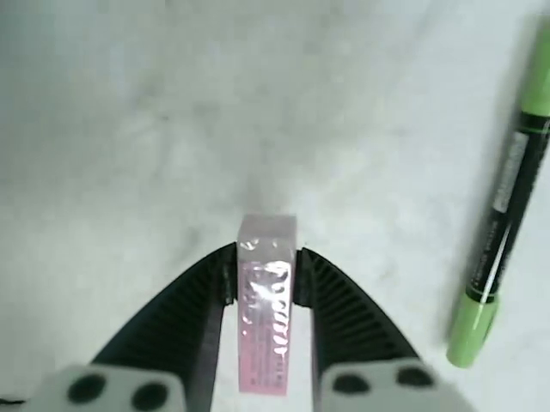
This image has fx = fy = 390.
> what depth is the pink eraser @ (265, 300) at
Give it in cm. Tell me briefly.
The pink eraser @ (265, 300) sits 12.6 cm from the camera.
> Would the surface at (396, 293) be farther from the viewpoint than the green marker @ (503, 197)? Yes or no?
yes
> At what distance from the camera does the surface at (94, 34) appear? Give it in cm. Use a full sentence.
The camera sees the surface at (94, 34) at a depth of 12.9 cm.
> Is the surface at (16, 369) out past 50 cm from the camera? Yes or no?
no
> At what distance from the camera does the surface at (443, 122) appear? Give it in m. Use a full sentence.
Seen from the camera, the surface at (443, 122) lies at a depth of 0.135 m.
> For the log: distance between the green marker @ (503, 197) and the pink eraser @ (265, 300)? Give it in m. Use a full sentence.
The vector from the green marker @ (503, 197) to the pink eraser @ (265, 300) has a length of 0.095 m.
